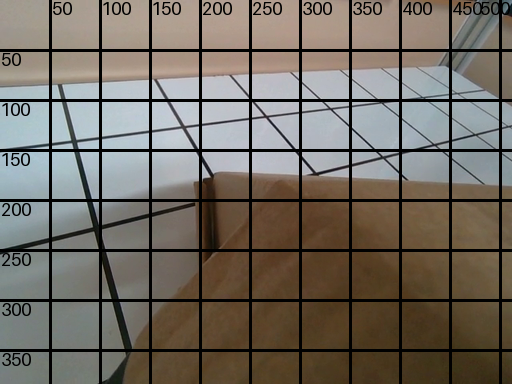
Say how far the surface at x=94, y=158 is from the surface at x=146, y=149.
roughly 0.044 meters
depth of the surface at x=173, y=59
roughly 0.401 meters
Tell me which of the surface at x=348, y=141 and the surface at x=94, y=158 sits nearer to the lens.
the surface at x=94, y=158
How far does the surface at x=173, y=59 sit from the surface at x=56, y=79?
roughly 0.136 meters
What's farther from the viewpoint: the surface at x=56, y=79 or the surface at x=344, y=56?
the surface at x=344, y=56
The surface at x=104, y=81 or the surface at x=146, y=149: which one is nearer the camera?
the surface at x=146, y=149
